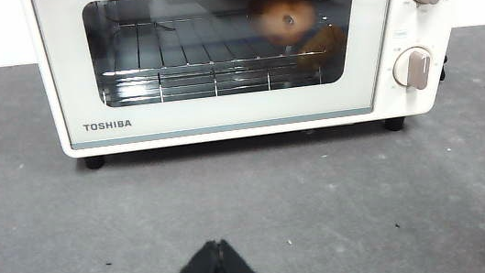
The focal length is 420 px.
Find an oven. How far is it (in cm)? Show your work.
Location: (302, 59)
Opposite edges: (37, 53), (445, 53)
Apparent span = 445 - 37 = 408 px
True span ≈ 35.3 cm
Distance = focal length * true span / apparent span = 420 * 35.3 / 408 = 36.3 cm
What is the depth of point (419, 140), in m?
0.42
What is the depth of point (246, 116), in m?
0.39
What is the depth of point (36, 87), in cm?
61.5
